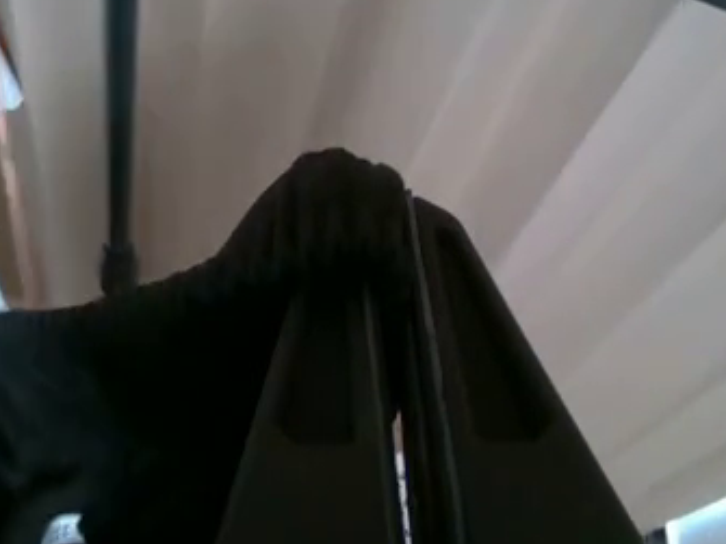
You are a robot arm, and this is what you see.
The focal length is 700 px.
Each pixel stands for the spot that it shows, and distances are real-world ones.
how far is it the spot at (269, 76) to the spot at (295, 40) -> 5.7 centimeters.
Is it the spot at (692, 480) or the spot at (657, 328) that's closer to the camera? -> The spot at (657, 328).
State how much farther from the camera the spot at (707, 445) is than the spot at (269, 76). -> 43.7 centimeters.
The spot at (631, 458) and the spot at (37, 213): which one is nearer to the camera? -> The spot at (37, 213).
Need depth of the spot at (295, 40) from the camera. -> 70.4 centimeters.
